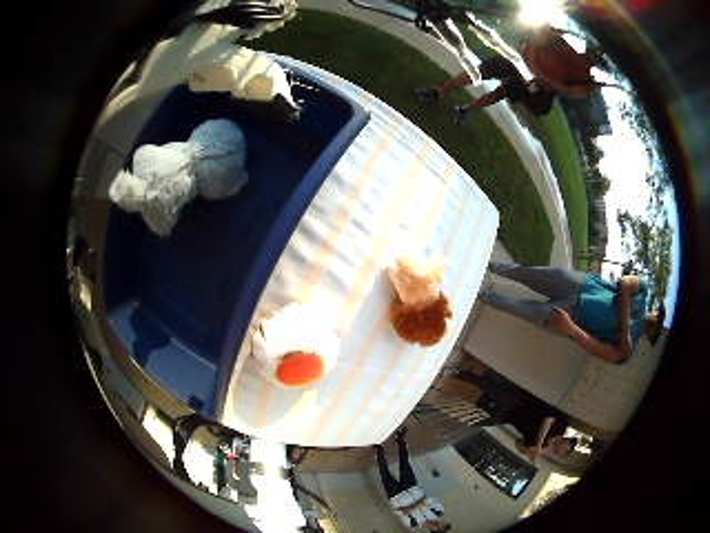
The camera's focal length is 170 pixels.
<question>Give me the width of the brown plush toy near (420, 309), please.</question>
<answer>8.3 centimetres</answer>
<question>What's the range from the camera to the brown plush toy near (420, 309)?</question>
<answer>21.5 centimetres</answer>
